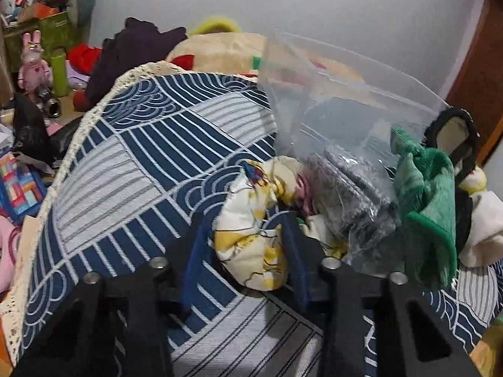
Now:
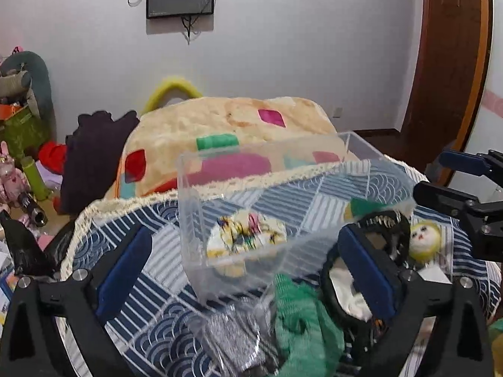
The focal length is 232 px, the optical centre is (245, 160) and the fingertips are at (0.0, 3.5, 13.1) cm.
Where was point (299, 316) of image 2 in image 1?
[436, 153]
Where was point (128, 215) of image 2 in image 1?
[190, 74]
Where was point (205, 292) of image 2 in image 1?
[287, 147]
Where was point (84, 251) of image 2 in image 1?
[127, 95]
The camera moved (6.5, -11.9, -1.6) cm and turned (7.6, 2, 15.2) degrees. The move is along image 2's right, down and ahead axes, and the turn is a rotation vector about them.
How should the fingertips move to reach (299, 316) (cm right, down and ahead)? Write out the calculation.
In image 1: (436, 153)
Lens distortion: too large to triangulate
Estimated depth ≈ 12.4 cm
Right of the camera ≈ 3.5 cm
Down from the camera ≈ 10.2 cm
From the fingertips = (right, down, depth) − fingertips = (3.5, 10.2, 12.4) − (0.0, 3.5, 13.1) = (3.5, 6.7, -0.7) cm
Between the fingers? no
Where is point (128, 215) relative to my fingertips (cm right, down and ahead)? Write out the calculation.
In image 1: (190, 74)
Lens distortion: too large to triangulate
Estimated depth ≈ 27.9 cm
Right of the camera ≈ -16.0 cm
Down from the camera ≈ 7.4 cm
From the fingertips = (right, down, depth) − fingertips = (-16.0, 7.4, 27.9) − (0.0, 3.5, 13.1) = (-16.0, 3.9, 14.8) cm
Between the fingers? no
